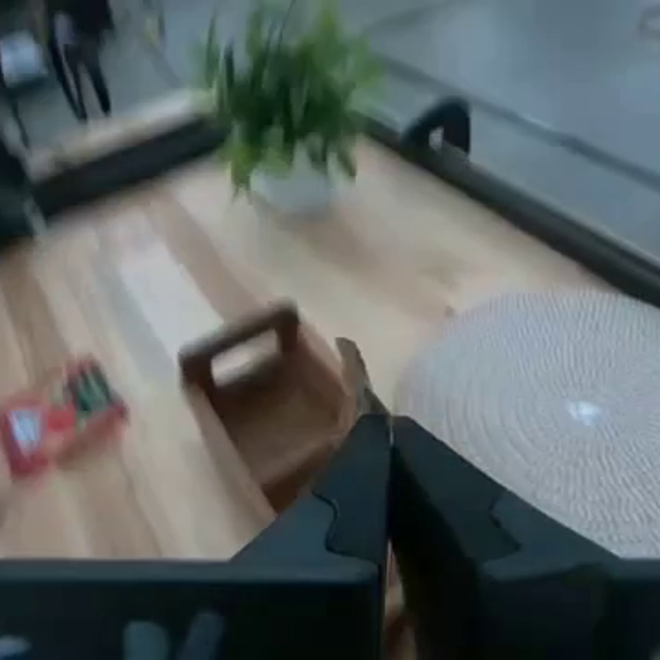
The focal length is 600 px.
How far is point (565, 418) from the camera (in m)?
0.322
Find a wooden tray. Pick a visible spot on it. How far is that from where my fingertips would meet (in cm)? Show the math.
Where the fingertips would meet: at (386, 435), depth ~ 10.9 cm
Wooden tray: at (279, 409), depth ~ 34.9 cm
Forward = object depth - fingertip depth = 34.9 - 10.9 = 24.0 cm
Right of the fingertips ~ -3.9 cm
Down from the fingertips ~ 2.6 cm
Distance = sqrt(forward**2 + right**2 + down**2) = sqrt(24.0**2 + (-3.9)**2 + 2.6**2) = 24.5 cm
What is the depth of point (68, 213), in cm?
55.5
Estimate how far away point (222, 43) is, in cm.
44.6
